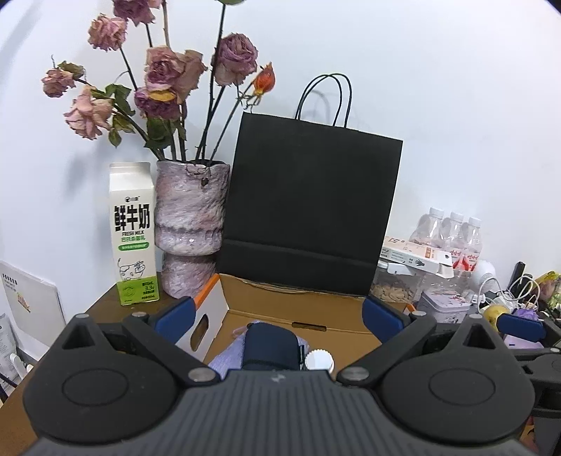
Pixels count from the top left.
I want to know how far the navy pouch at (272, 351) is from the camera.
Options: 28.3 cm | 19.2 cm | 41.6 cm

28.3 cm

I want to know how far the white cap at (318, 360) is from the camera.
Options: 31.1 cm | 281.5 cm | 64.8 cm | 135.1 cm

31.1 cm

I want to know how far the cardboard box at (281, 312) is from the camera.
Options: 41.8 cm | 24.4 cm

41.8 cm

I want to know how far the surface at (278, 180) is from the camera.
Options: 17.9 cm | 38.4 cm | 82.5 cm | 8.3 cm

38.4 cm

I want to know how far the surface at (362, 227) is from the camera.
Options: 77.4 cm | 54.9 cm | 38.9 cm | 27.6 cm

38.9 cm

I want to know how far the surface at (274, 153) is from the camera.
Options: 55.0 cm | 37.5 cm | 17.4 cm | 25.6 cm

37.5 cm

